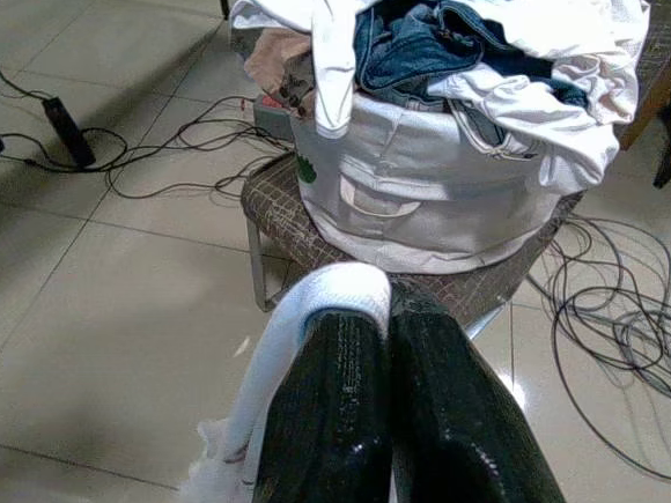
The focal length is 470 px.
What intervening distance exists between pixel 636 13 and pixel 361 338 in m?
0.557

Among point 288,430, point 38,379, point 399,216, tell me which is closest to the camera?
point 288,430

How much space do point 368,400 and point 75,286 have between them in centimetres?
116.4

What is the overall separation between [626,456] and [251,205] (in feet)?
2.775

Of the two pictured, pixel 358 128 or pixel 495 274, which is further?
pixel 495 274

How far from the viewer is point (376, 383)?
65 millimetres

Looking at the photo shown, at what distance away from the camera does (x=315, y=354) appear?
7.1 cm

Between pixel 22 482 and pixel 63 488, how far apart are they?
0.255 feet

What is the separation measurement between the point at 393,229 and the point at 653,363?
76.0 centimetres

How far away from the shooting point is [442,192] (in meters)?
0.527

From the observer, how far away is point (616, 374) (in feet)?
3.183

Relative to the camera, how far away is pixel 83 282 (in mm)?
1062

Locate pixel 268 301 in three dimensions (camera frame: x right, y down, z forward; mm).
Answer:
(-146, 109, 1019)

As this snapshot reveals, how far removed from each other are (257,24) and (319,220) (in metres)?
0.277

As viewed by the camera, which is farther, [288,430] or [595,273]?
[595,273]

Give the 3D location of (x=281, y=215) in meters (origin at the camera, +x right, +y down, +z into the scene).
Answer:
(-0.083, -0.055, 0.713)

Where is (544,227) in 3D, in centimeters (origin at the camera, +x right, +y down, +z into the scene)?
(31.7, -3.7, 70.0)

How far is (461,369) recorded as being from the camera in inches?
2.58

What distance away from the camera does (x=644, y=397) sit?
94.3 centimetres

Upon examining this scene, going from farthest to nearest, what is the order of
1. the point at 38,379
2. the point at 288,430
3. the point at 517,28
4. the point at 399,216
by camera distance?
the point at 38,379 → the point at 399,216 → the point at 517,28 → the point at 288,430

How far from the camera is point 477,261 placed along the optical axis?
0.649 m

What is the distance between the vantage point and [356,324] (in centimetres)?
7.4

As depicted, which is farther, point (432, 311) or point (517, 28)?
point (517, 28)
